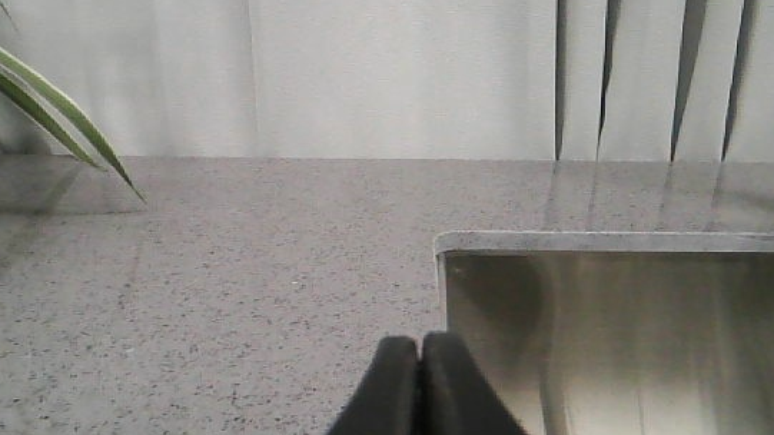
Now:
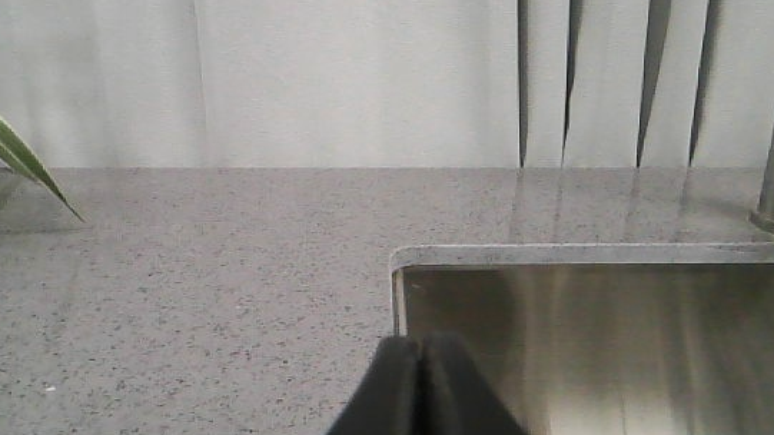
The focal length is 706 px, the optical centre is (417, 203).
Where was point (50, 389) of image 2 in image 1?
[130, 351]
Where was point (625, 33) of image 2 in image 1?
[662, 30]
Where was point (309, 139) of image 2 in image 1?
[353, 131]
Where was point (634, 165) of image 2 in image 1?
[668, 158]
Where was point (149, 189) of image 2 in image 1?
[204, 176]
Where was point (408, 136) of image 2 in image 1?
[448, 129]
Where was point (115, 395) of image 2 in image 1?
[188, 357]
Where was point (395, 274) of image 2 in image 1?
[438, 256]
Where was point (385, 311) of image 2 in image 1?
[431, 289]
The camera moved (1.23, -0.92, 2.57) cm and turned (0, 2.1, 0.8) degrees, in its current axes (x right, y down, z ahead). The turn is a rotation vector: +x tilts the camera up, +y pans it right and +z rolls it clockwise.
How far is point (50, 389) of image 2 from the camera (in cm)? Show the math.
Match in image 1: (130, 351)
Lens distortion: small
With the camera's turn undone = (130, 351) rotated by (0, -2.1, -0.8) degrees = (102, 358)
Shift in x = 102 - 50 = 52 px
Pixels from centre = 102 - 417 = -315 px
Depth = (focal length * move right - pixels from centre * move ahead) / shift = (706 * 1.23 - (-315) * 2.57) / 52 = (868.38 - (-809.55)) / 52 = 1677.93 / 52 = 32.3 cm
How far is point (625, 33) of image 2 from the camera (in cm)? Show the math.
Match in image 1: (662, 30)
Lens distortion: small
With the camera's turn undone = (662, 30) rotated by (0, -2.1, -0.8) degrees = (631, 29)
Shift in x = 631 - 625 = 6 px, too small to triangulate
Estimated depth ~ 60.8 cm
